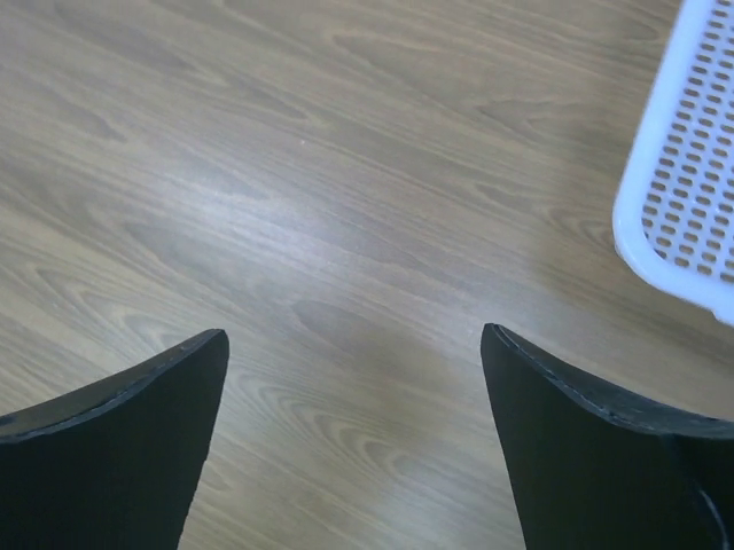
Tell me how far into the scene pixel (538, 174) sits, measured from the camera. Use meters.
0.340 m
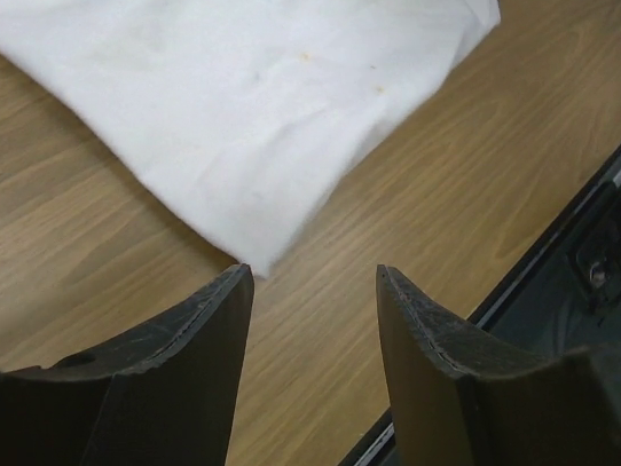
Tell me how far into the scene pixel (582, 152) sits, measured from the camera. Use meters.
0.404 m
